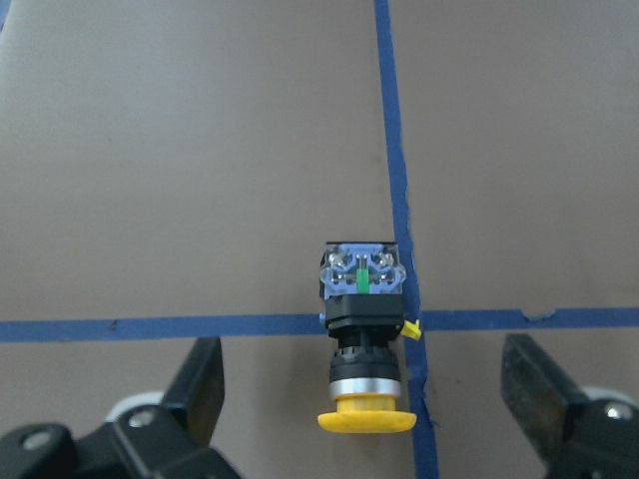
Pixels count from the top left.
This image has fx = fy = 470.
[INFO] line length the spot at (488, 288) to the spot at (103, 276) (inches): 7.3
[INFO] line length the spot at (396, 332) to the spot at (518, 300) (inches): 2.8
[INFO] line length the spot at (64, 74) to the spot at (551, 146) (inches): 11.2
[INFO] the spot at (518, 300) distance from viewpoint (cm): 22.7
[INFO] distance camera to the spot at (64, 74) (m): 0.271
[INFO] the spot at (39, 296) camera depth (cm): 21.8
